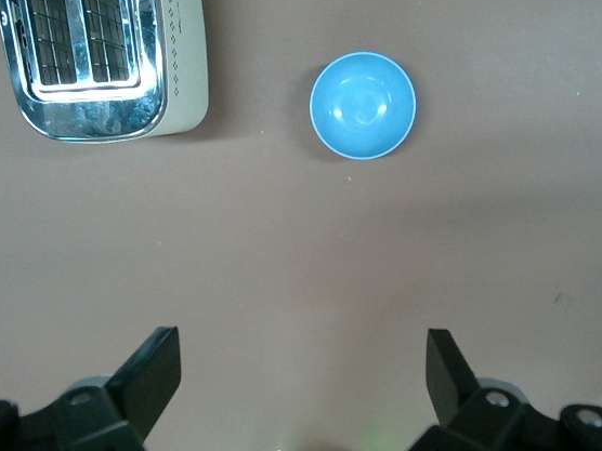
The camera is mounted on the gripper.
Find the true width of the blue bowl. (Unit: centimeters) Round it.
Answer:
Roughly 14 cm
